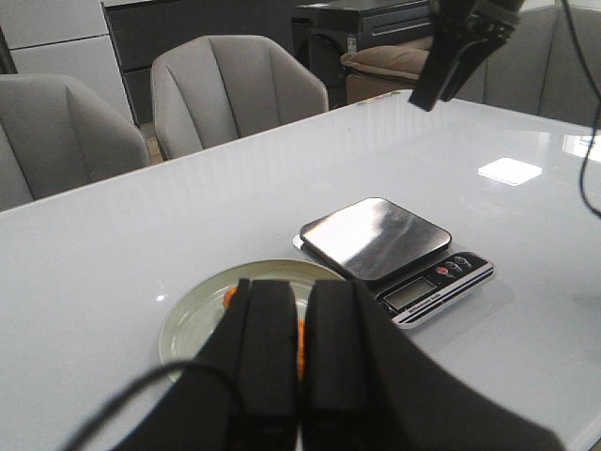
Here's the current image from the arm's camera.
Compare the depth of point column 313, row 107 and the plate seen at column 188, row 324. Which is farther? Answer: Point column 313, row 107
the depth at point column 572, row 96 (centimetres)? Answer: 109.3cm
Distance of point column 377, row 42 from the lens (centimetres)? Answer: 208.1cm
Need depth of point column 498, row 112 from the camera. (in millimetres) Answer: 972mm
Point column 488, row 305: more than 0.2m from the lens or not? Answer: Yes
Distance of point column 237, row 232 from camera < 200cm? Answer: Yes
